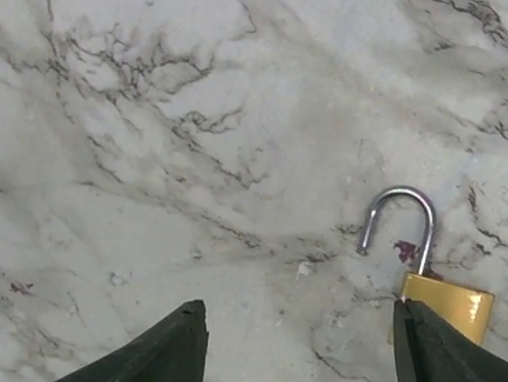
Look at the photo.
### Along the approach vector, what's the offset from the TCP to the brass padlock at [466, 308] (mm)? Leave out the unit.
38

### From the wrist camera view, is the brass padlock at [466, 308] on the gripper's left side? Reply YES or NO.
NO

